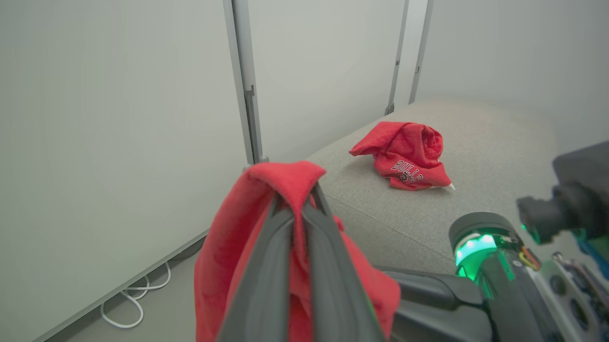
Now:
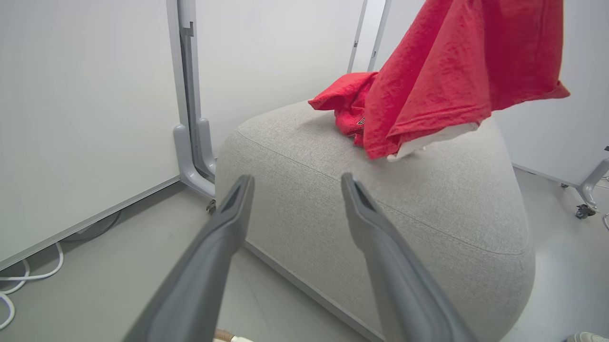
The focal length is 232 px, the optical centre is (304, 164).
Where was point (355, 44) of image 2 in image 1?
[397, 62]
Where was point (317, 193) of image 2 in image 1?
[360, 229]
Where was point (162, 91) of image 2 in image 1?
[234, 141]
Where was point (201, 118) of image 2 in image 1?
[263, 156]
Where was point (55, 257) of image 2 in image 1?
[165, 272]
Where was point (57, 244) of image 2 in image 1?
[166, 263]
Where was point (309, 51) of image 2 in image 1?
[350, 81]
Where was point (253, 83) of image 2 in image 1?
[302, 120]
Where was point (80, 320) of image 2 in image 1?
[186, 322]
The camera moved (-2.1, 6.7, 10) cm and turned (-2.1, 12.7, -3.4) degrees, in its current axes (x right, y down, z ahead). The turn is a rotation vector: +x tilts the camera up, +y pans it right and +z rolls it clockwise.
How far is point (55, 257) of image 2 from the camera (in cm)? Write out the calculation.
Same point in image 1: (165, 272)
Lens distortion: too large to triangulate
Depth: about 50.5 cm
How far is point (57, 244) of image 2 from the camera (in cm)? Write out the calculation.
Same point in image 1: (166, 263)
Lens distortion: too large to triangulate
Depth: about 52.8 cm
